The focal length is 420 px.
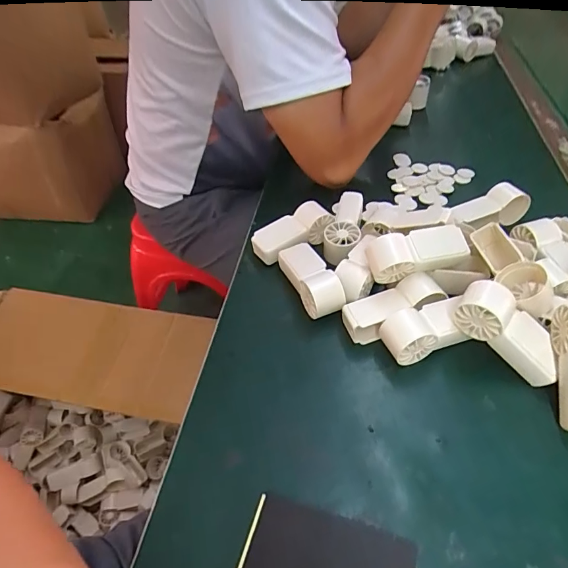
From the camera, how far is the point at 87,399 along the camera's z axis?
2.316 feet

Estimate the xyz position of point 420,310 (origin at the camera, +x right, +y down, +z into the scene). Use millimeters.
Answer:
(121, 24, 376)

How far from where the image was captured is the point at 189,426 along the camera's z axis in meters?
0.337

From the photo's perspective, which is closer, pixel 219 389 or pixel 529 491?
pixel 529 491

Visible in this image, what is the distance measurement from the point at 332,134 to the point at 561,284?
0.281 meters

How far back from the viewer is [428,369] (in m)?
0.366

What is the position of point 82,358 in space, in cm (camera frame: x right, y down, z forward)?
(-35.7, 13.2, 74.9)

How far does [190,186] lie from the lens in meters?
0.672

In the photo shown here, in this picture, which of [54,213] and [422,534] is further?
[54,213]

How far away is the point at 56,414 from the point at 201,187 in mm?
535

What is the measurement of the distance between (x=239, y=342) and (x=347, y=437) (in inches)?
5.22

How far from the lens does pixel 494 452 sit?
0.312m

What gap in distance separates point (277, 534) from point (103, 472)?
0.627m

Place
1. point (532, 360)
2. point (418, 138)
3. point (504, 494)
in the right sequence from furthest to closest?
point (418, 138) > point (532, 360) > point (504, 494)

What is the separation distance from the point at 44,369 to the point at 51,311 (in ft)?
0.377

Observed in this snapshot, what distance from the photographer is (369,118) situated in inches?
20.29

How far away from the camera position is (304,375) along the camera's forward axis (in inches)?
14.62

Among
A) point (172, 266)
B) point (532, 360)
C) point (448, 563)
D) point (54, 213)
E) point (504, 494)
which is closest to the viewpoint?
point (448, 563)

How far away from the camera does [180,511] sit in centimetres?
28.8

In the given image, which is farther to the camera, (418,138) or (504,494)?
(418,138)

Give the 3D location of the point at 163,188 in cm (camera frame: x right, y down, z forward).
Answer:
(-19.3, -15.3, 68.0)

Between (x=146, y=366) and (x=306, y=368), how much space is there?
0.447 meters

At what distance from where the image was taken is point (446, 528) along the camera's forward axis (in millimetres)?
277
